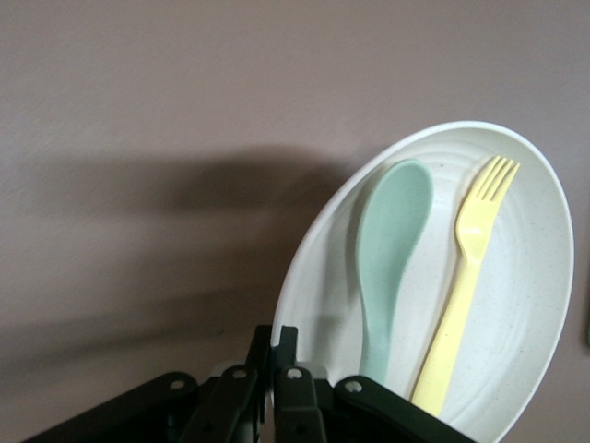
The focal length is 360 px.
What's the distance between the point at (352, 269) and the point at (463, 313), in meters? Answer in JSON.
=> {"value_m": 0.082}
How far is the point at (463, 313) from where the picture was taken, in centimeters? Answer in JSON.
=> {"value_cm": 20.7}
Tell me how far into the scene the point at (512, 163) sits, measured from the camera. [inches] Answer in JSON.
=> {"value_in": 7.4}
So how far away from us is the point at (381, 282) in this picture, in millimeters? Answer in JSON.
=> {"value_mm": 174}
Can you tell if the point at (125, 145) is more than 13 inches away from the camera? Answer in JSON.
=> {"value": false}
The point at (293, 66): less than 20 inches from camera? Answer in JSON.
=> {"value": true}
